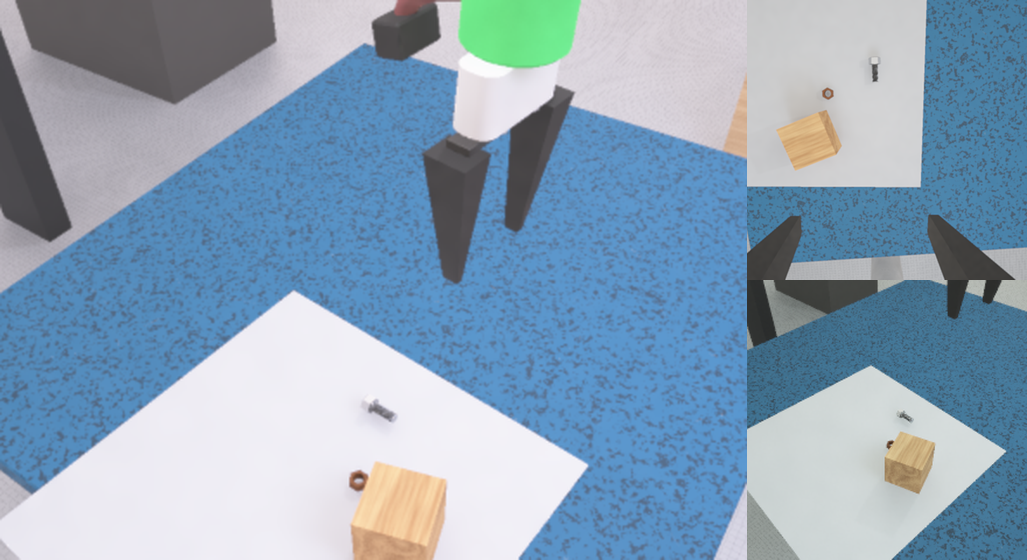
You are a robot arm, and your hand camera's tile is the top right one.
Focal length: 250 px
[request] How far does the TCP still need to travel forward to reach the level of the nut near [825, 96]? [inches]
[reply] 10 in
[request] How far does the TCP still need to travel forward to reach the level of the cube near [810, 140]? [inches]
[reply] 8 in
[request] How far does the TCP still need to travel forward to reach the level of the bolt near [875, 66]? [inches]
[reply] 10 in
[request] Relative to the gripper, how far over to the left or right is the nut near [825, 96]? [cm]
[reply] left: 6 cm
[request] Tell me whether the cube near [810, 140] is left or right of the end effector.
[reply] left
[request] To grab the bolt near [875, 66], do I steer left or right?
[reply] right
